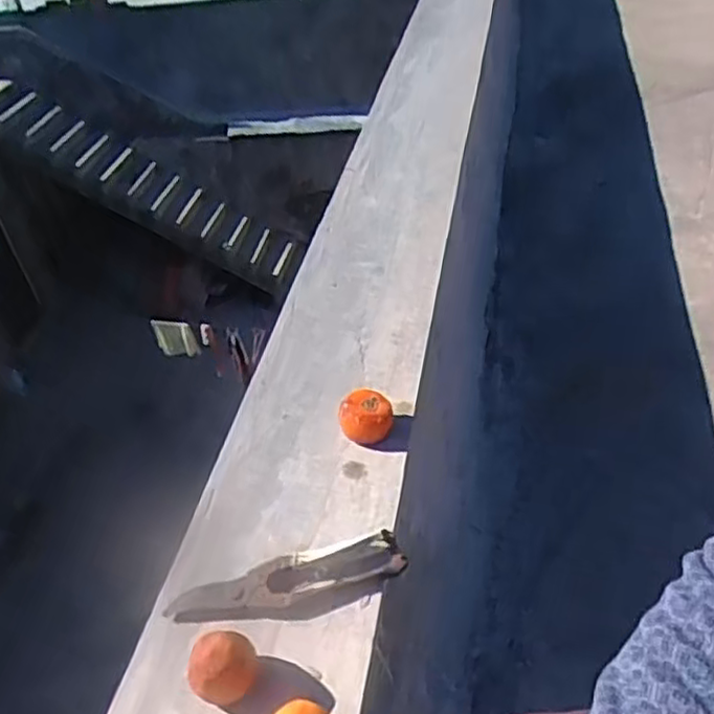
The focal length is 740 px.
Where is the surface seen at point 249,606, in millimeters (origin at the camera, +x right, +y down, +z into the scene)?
(-88, 204, 604)

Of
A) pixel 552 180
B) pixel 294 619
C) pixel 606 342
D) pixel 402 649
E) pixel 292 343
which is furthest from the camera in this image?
pixel 552 180

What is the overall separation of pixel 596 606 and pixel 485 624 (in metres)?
0.151

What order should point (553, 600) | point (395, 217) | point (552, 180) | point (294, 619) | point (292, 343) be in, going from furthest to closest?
point (552, 180), point (395, 217), point (553, 600), point (292, 343), point (294, 619)

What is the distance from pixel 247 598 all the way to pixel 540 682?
1.439 ft

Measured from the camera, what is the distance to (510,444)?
110.7 cm

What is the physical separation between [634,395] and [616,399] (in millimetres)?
38

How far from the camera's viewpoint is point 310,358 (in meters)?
0.835

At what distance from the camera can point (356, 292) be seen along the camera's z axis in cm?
94.4

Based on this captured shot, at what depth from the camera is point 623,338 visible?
1.335 m

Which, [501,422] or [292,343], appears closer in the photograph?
[292,343]

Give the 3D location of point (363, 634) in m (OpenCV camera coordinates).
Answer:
(0.005, 0.219, 0.582)

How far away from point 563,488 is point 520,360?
281 mm

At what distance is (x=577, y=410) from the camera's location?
1.176 m

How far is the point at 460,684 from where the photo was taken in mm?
843

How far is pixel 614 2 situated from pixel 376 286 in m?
1.971

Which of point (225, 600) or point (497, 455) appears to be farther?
point (497, 455)

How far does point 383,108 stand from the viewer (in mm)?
1404

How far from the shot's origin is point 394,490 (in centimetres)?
69.7

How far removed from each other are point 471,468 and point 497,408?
0.159 meters

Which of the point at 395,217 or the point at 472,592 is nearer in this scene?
the point at 472,592

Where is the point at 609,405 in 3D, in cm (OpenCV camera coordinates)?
(40.5, 7.8, 118.3)

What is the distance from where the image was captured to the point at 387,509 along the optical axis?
67.9cm
